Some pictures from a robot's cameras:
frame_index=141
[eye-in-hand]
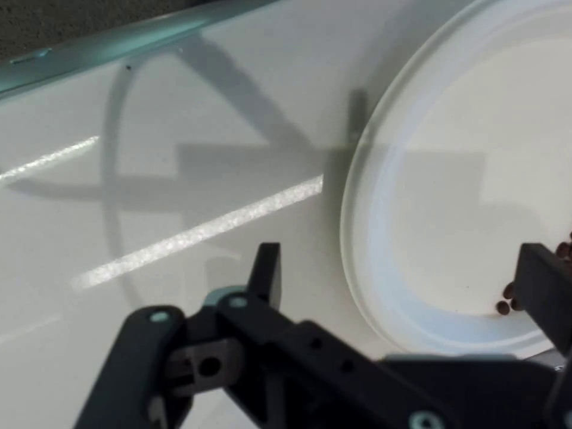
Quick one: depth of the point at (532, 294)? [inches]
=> 5.5 inches
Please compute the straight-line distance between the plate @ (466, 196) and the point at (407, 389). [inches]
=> 7.2 inches
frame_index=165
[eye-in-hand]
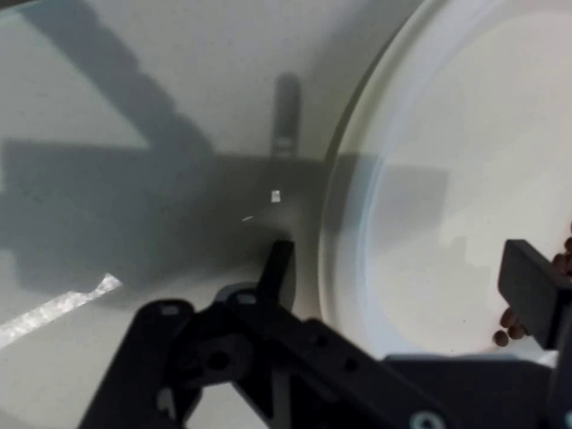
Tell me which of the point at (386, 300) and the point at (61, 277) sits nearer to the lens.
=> the point at (61, 277)
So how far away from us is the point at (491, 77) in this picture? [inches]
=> 6.7 inches
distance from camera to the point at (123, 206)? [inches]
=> 5.3 inches
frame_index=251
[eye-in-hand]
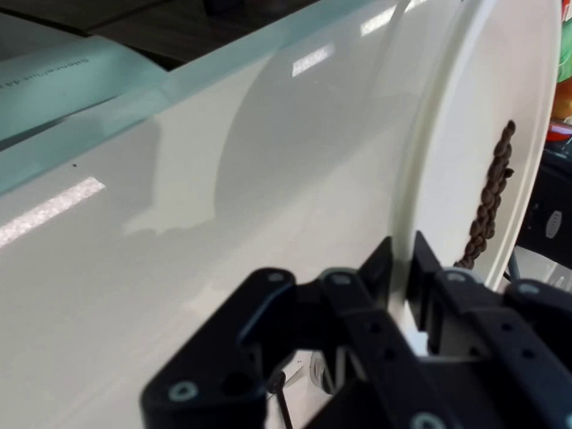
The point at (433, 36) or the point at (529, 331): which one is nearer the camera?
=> the point at (529, 331)
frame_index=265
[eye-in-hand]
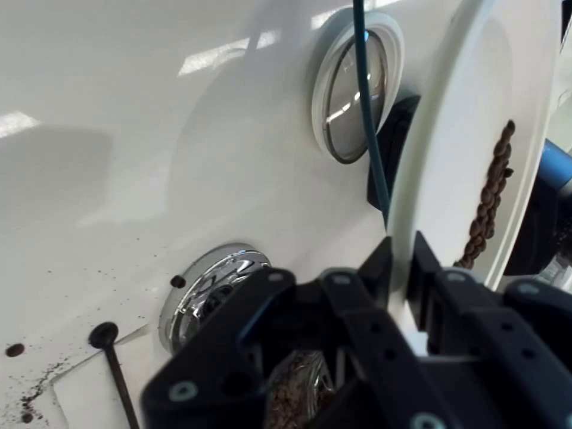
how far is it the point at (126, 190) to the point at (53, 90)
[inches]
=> 3.2 inches
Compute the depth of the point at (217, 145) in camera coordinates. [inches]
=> 13.9 inches
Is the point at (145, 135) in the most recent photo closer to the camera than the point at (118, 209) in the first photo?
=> no
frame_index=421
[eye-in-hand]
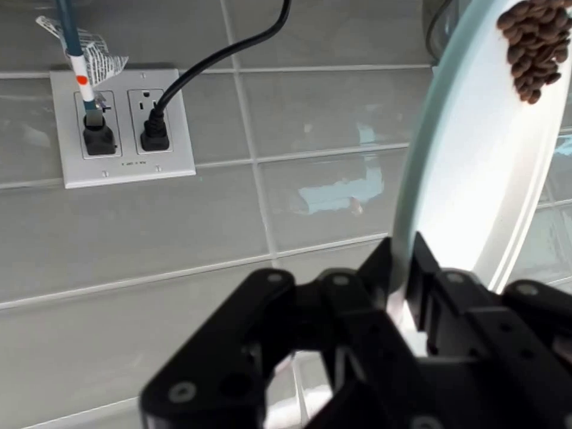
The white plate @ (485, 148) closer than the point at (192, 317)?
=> yes
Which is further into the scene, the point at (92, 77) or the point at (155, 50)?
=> the point at (155, 50)
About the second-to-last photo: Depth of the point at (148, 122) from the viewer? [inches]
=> 11.9 inches
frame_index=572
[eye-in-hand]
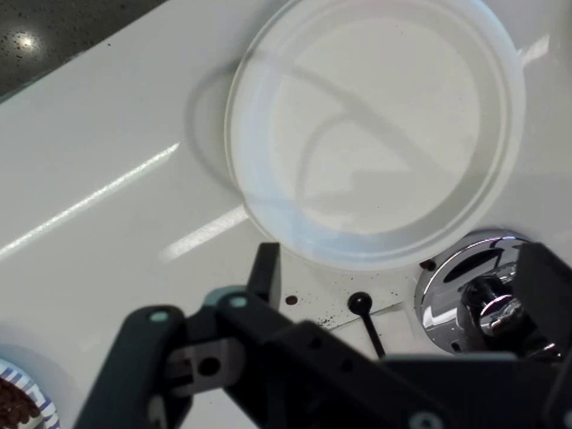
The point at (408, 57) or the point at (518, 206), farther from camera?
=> the point at (518, 206)
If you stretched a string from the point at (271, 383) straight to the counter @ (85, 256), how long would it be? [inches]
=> 11.9 inches
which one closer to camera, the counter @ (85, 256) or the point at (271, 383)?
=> the point at (271, 383)
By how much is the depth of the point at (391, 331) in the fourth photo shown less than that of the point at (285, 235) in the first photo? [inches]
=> 5.0 inches
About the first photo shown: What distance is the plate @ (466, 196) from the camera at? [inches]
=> 9.2 inches
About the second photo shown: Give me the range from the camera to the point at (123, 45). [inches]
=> 4.7 inches
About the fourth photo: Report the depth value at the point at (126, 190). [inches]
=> 12.3 inches
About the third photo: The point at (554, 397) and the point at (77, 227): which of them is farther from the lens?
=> the point at (77, 227)
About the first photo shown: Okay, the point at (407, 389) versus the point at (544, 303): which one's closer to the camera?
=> the point at (407, 389)
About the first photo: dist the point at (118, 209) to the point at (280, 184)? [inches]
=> 2.9 inches
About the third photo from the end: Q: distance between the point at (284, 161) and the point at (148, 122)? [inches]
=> 6.0 inches
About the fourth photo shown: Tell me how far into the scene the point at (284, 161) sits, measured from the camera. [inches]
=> 16.6 inches
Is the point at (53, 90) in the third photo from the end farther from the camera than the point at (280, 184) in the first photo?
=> yes
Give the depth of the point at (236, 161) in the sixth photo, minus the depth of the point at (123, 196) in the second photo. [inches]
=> 7.8 inches
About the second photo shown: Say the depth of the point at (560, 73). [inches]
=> 7.3 inches
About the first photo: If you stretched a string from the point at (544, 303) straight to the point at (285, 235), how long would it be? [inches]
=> 4.8 inches
